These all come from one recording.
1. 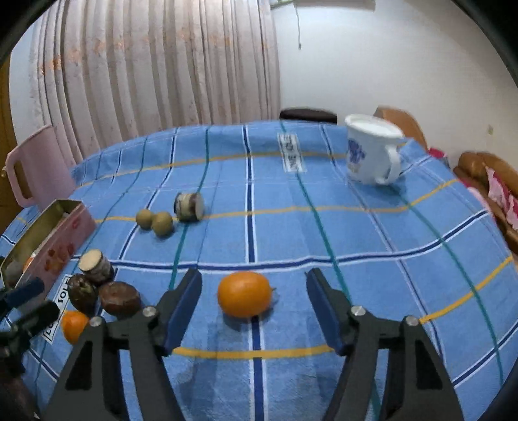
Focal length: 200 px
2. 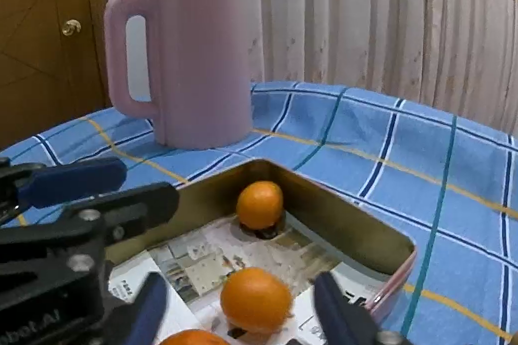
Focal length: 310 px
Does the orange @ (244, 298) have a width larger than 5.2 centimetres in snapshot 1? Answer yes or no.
No.
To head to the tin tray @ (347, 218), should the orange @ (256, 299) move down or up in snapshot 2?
Up.
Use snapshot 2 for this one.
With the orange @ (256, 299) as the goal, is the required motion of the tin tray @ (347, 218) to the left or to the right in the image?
Left.
